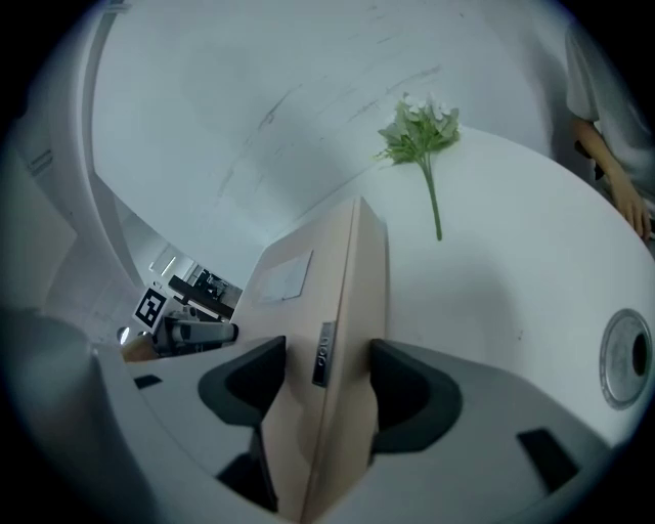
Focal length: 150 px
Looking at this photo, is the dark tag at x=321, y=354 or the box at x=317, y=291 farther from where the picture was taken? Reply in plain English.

Measured from the camera, the farther of the dark tag at x=321, y=354 and the box at x=317, y=291 is the box.

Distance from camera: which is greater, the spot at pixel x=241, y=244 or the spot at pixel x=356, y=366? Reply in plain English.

Ranking the spot at pixel x=241, y=244 and the spot at pixel x=356, y=366 by depth, the farther comes out as the spot at pixel x=241, y=244.

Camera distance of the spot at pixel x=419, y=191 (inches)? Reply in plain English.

The picture puts the spot at pixel x=419, y=191 at a depth of 8.4 inches.

